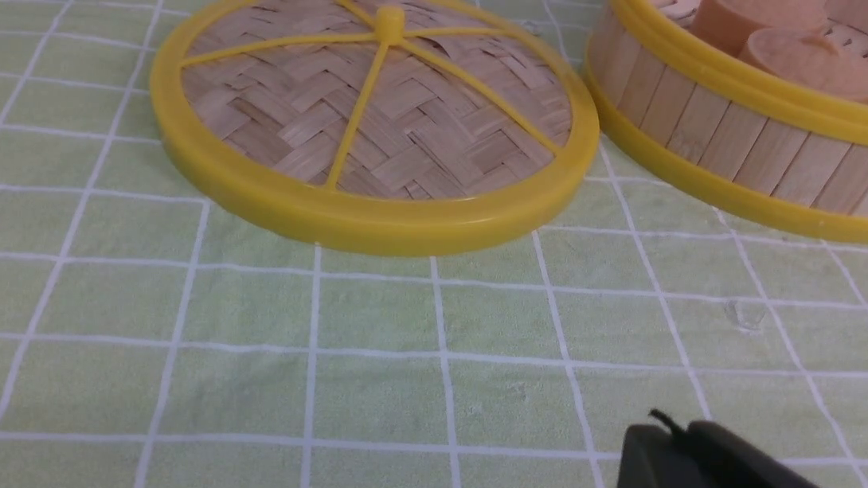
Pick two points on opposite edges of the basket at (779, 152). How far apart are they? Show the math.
Real size ≈ 6.5 cm
Edge pixels: (709, 203), (778, 78)
Apparent size = √((778 − 709)² + (203 − 78)²) = 143 px
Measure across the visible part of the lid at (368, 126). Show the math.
Real size ≈ 20.8 cm
Edge pixels: (162, 126), (596, 126)
Apparent size = 596 − 162 = 434 px
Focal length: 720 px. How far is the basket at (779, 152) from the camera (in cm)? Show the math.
Distance from the camera = focal length × real size / apparent size = 720 × 6.5 / 143 = 32.7 cm
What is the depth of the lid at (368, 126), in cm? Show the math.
Distance from the camera = focal length × real size / apparent size = 720 × 20.8 / 434 = 34.5 cm
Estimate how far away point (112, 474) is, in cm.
21.3
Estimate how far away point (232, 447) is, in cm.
22.5
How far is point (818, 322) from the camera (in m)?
0.306
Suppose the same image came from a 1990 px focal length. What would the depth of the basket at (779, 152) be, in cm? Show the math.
Distance from the camera = focal length × real size / apparent size = 1990 × 6.5 / 143 = 90.5 cm
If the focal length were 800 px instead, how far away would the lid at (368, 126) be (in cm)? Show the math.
Distance from the camera = focal length × real size / apparent size = 800 × 20.8 / 434 = 38.3 cm
